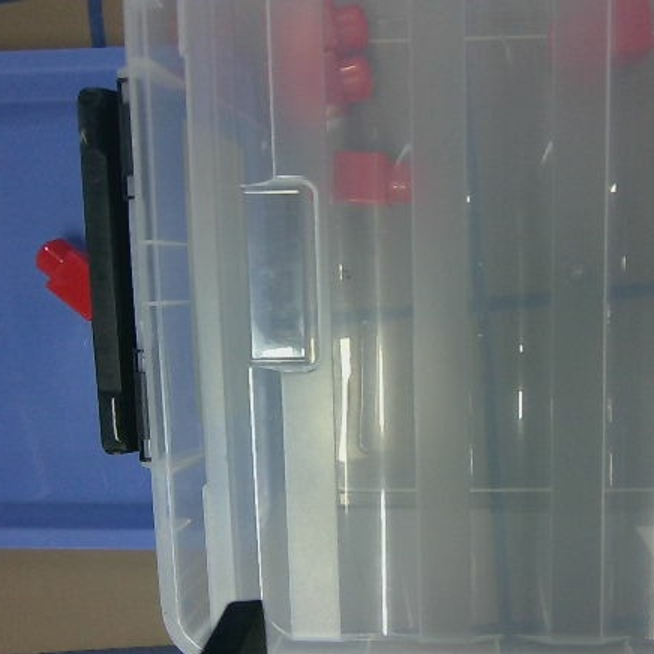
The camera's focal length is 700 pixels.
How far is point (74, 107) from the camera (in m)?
0.463
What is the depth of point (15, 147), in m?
0.468
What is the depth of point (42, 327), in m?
0.482
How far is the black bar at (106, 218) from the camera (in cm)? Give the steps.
Physical size ≈ 16.9 cm
Opposite edges: (99, 89), (119, 453)
Size in the image = √((119 - 99)² + (453 - 89)²) = 365 px
Depth = focal length · physical size / size in the image = 700 · 16.9 / 365 = 32.4 cm
